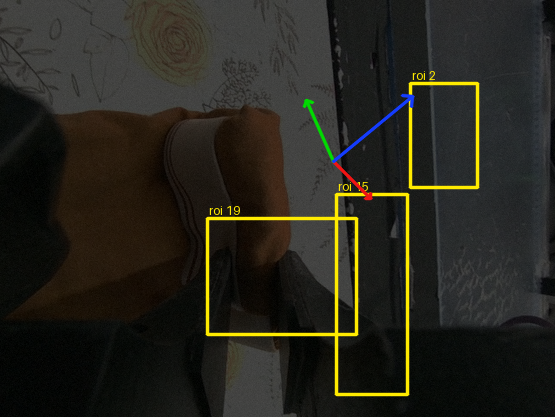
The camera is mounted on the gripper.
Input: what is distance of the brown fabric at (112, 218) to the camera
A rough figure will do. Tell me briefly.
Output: It's roughly 134 millimeters from the lens.
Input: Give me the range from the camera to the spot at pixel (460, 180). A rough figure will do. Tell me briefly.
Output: Its depth is about 370 millimeters.
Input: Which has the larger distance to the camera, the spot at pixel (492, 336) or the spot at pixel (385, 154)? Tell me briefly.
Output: The spot at pixel (385, 154) is farther.
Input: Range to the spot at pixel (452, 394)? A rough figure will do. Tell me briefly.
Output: Estimated at 30 millimeters.
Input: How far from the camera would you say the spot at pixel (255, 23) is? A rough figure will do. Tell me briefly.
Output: Close to 188 millimeters.
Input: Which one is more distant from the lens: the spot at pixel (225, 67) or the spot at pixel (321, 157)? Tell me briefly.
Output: The spot at pixel (321, 157) sits farther back.
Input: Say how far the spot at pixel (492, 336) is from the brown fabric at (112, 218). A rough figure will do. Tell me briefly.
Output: About 129 millimeters apart.
